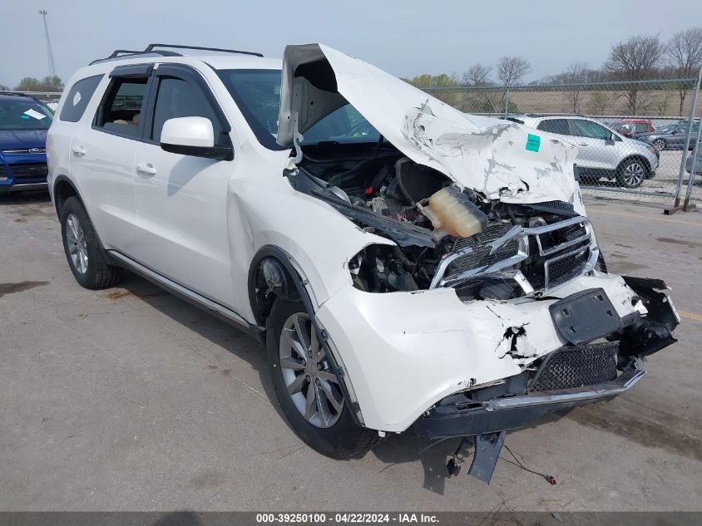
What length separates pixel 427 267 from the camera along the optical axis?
114 inches

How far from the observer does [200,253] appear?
3.89 meters

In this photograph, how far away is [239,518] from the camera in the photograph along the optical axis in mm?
2741

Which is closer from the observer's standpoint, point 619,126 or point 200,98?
point 200,98

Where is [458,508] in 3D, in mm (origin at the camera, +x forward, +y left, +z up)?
(2797, -490, -1119)

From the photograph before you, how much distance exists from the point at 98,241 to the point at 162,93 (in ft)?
5.35

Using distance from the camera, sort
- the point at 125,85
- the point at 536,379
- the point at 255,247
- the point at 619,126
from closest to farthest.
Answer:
the point at 536,379 → the point at 255,247 → the point at 125,85 → the point at 619,126

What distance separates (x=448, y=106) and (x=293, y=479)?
7.76 feet

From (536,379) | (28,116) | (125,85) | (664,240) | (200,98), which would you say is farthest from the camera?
(28,116)

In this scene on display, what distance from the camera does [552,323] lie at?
2.78m

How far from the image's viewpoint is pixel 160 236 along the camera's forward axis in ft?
14.0

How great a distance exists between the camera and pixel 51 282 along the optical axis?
6033mm

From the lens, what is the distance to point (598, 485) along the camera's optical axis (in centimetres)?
296

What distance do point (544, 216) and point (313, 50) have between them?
1532 millimetres

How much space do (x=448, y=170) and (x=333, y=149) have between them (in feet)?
3.91

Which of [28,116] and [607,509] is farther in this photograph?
[28,116]

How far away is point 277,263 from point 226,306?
81 cm

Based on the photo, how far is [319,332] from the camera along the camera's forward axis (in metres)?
2.76

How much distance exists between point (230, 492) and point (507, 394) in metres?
1.37

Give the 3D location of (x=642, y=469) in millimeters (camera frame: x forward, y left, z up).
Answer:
(3083, -1461, -1038)

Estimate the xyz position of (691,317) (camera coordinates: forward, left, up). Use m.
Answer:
(5.02, -2.78, -0.44)

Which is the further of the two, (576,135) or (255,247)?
(576,135)

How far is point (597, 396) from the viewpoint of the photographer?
112 inches
